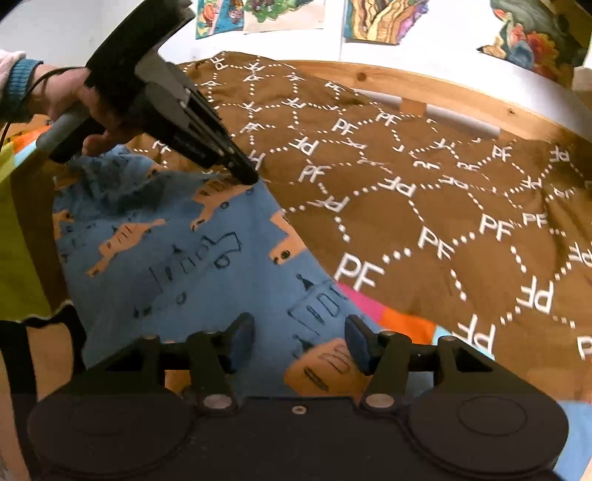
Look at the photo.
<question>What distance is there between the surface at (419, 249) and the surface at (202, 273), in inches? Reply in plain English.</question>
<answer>Straight-line distance, the surface at (419, 249) to the surface at (202, 273): 6.4 in.</answer>
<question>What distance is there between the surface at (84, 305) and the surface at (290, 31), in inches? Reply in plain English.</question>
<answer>Straight-line distance, the surface at (84, 305) to the surface at (290, 31): 28.1 in.</answer>
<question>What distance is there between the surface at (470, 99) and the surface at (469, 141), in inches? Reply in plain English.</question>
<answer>Straight-line distance, the surface at (470, 99) to the surface at (469, 141): 3.3 in.</answer>
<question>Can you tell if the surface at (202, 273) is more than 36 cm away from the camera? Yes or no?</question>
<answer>no</answer>
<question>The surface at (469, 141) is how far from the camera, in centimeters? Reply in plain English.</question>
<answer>In camera coordinates, the surface at (469, 141) has a depth of 36.6 cm.</answer>
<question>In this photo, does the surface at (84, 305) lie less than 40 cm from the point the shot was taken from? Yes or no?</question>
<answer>yes</answer>
